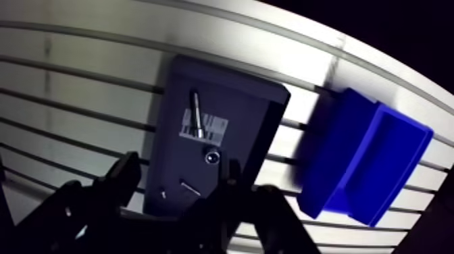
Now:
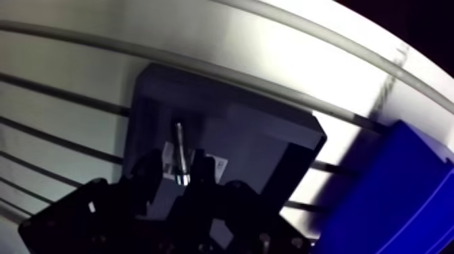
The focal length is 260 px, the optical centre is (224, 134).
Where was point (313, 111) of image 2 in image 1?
[284, 84]
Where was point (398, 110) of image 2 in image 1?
[346, 80]
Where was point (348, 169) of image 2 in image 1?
[316, 128]
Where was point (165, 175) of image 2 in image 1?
[184, 135]
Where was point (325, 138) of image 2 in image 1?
[290, 94]
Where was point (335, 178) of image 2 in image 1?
[307, 135]
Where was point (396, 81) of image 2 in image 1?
[340, 59]
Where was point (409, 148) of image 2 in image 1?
[354, 102]
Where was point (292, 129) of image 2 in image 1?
[267, 89]
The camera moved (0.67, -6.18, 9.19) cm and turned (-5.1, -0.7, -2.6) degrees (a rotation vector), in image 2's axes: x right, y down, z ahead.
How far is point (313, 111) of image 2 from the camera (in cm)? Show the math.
Match in image 1: (284, 84)
Lens distortion: too large to triangulate
Estimated depth ≈ 18.5 cm
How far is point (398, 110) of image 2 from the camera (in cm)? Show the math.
Match in image 1: (346, 80)
Lens distortion: too large to triangulate
Estimated depth ≈ 18.0 cm
